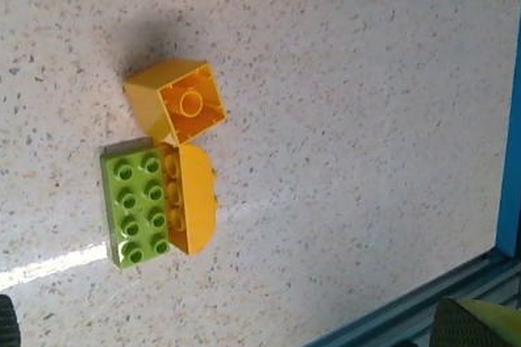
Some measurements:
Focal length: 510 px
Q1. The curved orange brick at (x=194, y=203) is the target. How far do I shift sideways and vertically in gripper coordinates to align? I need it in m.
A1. 0.016 m left, then 0.083 m down.

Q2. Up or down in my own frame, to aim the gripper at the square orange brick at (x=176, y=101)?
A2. Down.

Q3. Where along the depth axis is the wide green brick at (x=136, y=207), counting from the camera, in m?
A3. Around 0.275 m.

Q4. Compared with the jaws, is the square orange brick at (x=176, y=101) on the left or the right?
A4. Left.

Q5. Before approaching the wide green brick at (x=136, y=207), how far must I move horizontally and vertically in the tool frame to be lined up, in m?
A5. 0.048 m left, then 0.086 m down.

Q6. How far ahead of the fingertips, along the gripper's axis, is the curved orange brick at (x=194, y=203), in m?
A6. Around 0.160 m.

